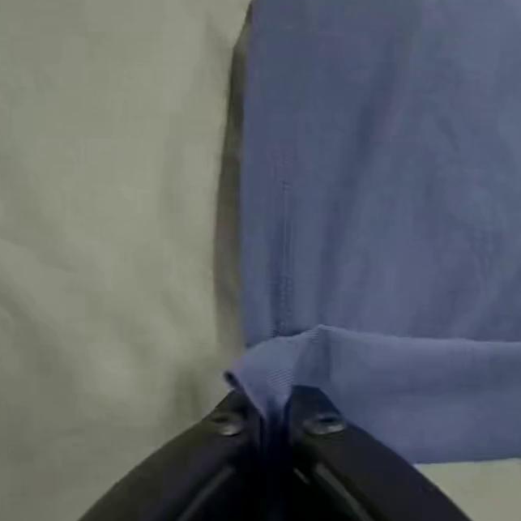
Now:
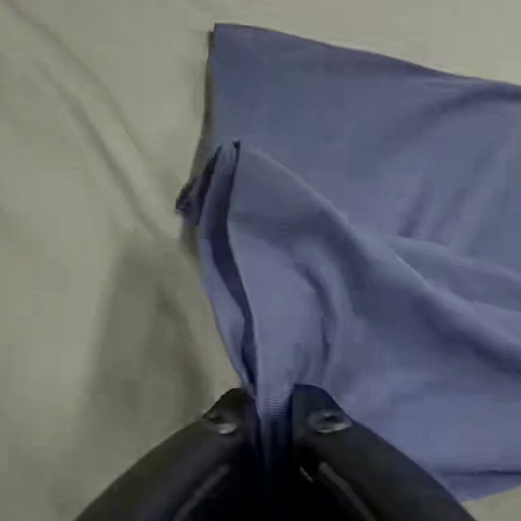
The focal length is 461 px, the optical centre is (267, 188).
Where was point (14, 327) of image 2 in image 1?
[43, 71]
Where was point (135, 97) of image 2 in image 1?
out of view
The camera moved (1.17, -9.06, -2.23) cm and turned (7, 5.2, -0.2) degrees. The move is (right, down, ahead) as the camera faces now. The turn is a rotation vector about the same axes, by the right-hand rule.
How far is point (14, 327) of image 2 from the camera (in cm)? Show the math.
Match in image 1: (43, 71)
Lens distortion: too large to triangulate
Depth ≈ 18.5 cm
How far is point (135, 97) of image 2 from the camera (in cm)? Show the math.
Match in image 1: out of view, so can't triangulate
Depth ≈ 28.7 cm
